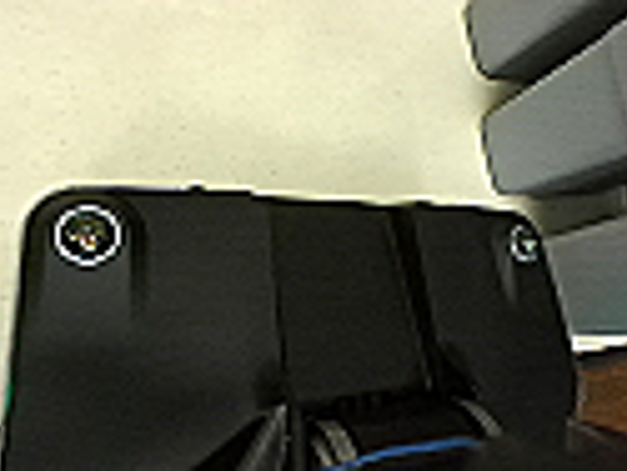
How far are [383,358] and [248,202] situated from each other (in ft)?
0.78

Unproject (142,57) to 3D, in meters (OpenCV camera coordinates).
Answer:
(-0.285, -0.300, 0.793)

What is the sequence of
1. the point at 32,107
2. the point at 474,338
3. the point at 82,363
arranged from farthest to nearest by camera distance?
the point at 32,107 → the point at 474,338 → the point at 82,363

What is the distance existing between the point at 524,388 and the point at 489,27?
81.9cm

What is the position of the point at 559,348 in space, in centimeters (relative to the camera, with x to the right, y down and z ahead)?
(34.2, 15.7, 60.7)

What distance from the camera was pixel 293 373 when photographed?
1.607 ft

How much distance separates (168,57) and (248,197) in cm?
44.3

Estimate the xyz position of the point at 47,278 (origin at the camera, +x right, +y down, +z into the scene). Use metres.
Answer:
(-0.232, 0.038, 0.421)

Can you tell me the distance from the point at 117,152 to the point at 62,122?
0.282 feet

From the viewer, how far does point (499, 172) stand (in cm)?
98.8

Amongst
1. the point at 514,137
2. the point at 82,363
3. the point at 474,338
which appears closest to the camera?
the point at 82,363

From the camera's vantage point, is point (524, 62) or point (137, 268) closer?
point (137, 268)

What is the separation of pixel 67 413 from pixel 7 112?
503mm

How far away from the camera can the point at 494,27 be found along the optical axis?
1.00 metres

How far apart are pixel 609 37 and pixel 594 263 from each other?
40.6cm

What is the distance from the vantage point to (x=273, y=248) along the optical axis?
53.7cm

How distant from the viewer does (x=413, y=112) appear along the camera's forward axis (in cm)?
98.3

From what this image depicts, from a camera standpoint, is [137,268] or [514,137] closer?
[137,268]

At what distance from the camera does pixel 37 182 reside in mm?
694

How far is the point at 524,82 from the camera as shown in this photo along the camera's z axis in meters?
1.08

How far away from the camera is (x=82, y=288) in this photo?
0.43 metres

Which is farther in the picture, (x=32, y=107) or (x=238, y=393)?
(x=32, y=107)

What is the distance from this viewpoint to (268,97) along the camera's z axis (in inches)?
34.16
